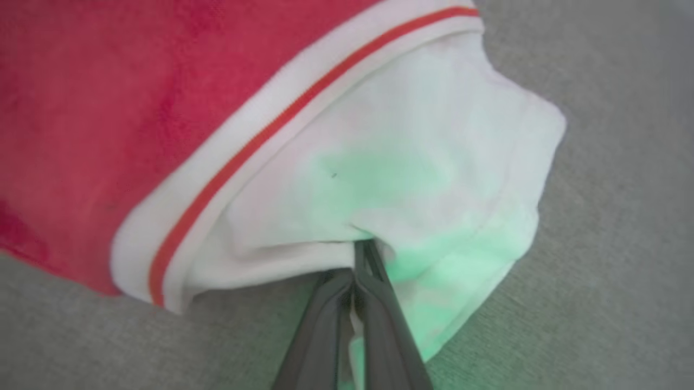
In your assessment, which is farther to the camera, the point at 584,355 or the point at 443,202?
the point at 584,355

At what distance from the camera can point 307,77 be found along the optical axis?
0.08m

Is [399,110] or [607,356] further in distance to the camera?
[607,356]

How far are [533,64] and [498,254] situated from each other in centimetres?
9.0

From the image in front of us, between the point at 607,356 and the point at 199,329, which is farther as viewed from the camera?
the point at 607,356

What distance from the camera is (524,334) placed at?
0.10 metres

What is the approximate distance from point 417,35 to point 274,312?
102 mm

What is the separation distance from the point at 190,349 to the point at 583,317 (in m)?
0.15

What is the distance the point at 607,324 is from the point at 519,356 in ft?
0.17

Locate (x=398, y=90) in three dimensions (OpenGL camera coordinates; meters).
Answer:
(0.017, 0.034, -0.087)

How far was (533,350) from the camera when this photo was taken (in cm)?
10.3

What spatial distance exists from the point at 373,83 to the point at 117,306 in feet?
0.35

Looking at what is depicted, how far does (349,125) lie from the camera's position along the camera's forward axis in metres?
0.09

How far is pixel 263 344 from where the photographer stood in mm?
88

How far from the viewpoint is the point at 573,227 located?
111 mm

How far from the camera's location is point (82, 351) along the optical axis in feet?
0.26

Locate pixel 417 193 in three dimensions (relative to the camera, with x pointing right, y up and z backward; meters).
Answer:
(0.023, 0.000, -0.088)

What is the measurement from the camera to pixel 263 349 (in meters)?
0.09

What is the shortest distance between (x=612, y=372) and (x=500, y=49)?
153 mm

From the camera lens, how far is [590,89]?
0.408 feet

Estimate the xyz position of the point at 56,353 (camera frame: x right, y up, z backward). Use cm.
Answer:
(-9.0, -5.0, -7.7)
